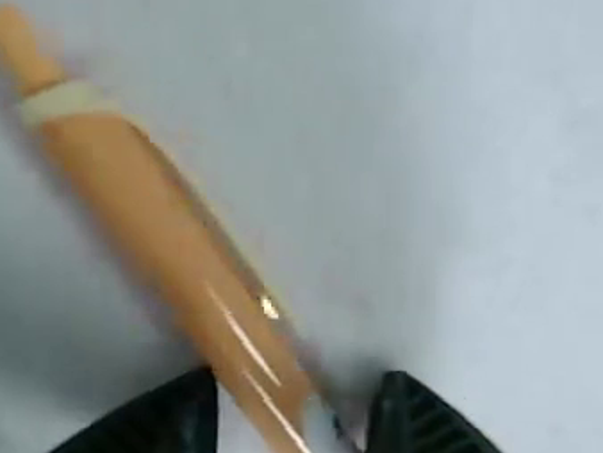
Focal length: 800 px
### Give me the depth of the orange pen at (173, 247). Roughly is fine. Spell it out.
one hundred twenty-five millimetres

### What is the direct line distance between the orange pen at (173, 247) and the spot at pixel (22, 268)? Roughly is fine. Spell it out.
twenty-five millimetres

### What's the camera's distance to the spot at pixel (22, 268)? Roughly is fine. Spell it out.
one hundred twenty-six millimetres

### What depth does the camera see the spot at pixel (429, 150) at? Roughly is fine. Spell it out.
one hundred thirty-one millimetres

### Compute the depth of the spot at pixel (575, 214) in camera coordinates. Roughly is fine. Spell it out.
one hundred thirty-eight millimetres

### 50 millimetres — is the spot at pixel (470, 49) closer than that to the camera?
no

